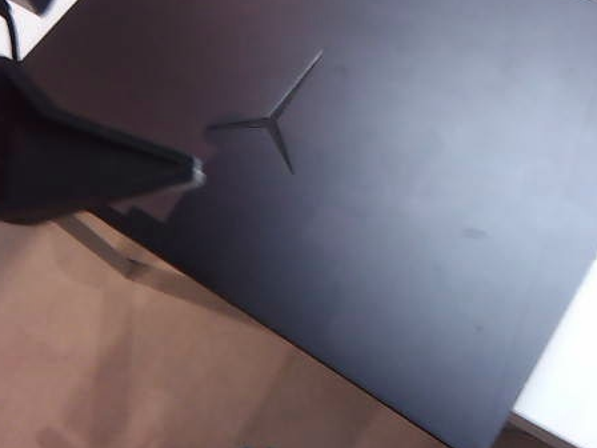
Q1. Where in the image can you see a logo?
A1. (275, 124)

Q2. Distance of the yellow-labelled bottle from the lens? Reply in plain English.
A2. I'd need a view that shows the yellow-labelled bottle, and this one doesn't.

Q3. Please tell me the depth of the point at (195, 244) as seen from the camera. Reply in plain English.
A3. The depth is 31.1 cm.

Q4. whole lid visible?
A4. Yes

